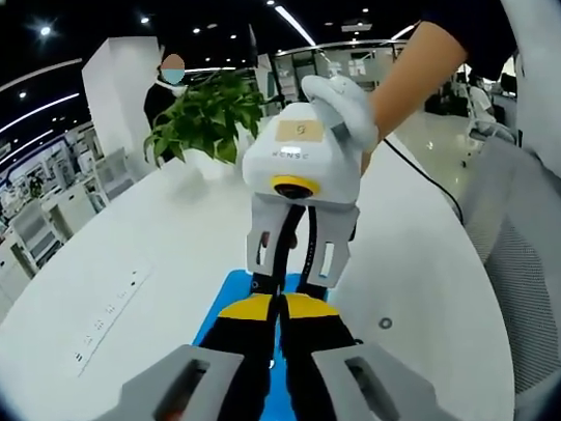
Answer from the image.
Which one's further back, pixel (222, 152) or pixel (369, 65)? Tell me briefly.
Of pixel (222, 152) and pixel (369, 65), the one sitting further away is pixel (369, 65).
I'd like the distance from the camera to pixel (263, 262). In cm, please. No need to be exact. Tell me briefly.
Seen from the camera, pixel (263, 262) lies at a depth of 17cm.
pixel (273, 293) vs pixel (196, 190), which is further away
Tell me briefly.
Ranking pixel (273, 293) and pixel (196, 190) by depth, the farther comes out as pixel (196, 190).
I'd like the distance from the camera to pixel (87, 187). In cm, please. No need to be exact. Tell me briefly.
The range from the camera to pixel (87, 187) is 180cm.
